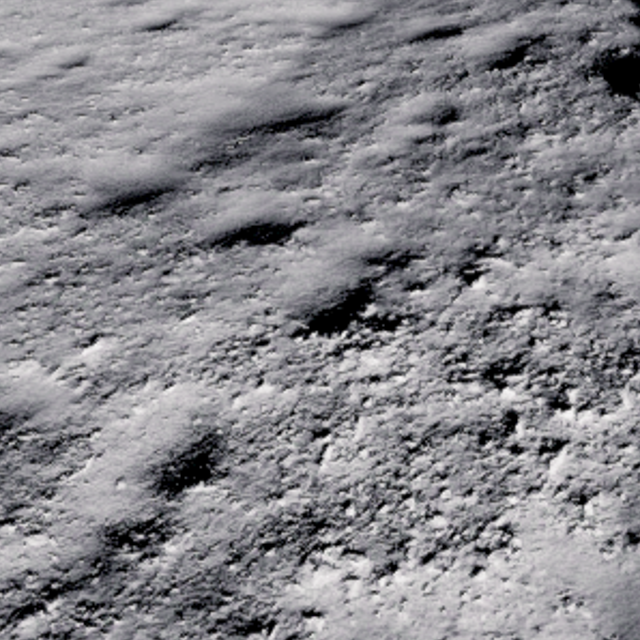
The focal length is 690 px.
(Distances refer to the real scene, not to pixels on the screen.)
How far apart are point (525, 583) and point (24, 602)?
2100mm

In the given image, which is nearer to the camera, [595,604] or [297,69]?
[595,604]

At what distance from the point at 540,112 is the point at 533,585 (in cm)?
440

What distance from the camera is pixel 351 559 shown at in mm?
2966

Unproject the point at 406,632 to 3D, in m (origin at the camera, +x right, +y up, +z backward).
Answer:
(0.34, -1.26, -2.74)

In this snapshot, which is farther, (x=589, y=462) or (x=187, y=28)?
(x=187, y=28)

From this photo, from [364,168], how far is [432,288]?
66.1 inches

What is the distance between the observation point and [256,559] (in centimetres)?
296

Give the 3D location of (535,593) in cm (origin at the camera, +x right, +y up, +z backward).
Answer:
(89, -114, -287)

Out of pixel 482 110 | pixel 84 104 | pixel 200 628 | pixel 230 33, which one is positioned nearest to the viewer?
pixel 200 628

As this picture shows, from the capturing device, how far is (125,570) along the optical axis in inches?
115

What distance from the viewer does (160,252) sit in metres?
4.68

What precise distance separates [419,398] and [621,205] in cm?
235

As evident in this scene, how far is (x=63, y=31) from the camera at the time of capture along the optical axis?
821cm

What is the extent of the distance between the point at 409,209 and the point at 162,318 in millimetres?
1989

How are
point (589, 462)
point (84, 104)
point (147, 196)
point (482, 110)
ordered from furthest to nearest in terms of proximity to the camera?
point (84, 104) > point (482, 110) > point (147, 196) > point (589, 462)

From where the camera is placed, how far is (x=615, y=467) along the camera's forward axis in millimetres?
3326

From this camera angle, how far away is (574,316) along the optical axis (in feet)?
13.4

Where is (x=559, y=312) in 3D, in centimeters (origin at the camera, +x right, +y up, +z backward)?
(139, 4, -411)

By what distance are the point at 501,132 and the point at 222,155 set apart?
7.70ft

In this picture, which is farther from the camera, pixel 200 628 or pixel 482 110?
pixel 482 110

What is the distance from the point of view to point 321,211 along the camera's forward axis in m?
5.03

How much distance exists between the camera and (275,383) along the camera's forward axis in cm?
370
